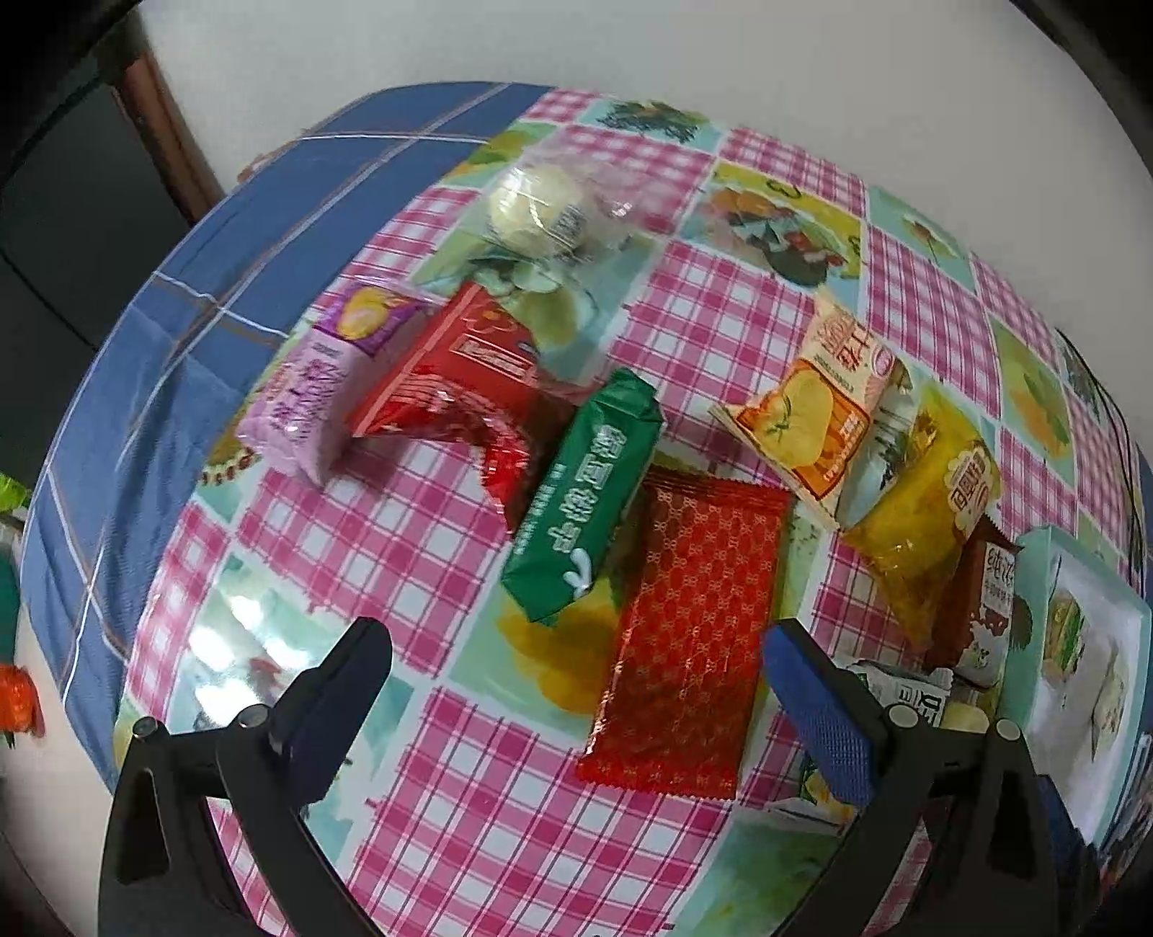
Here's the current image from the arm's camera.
Up or down in the image: which way must the wrapped white ball move to reach the green packet at pixel [586, 502]?
Answer: Down.
Taking the wrapped white ball as the reference point, is the pink packet at pixel [318, 390] to the right or to the left in the picture?
Answer: Left.
With the red patterned packet at pixel [692, 628] as the goal, is the required motion of the pink packet at pixel [318, 390] to the left or to the right in the image?
Answer: Right.
As seen in the frame, should the wrapped white ball be carried up or down to reach the red patterned packet at pixel [692, 628]?
Answer: Down.
With the green packet at pixel [586, 502] as reference, answer right or left: where is the pink packet at pixel [318, 390] in the image?
Answer: Left.
In the photo, compared with the wrapped white ball, is the pink packet at pixel [318, 390] down or up?
Answer: Down.
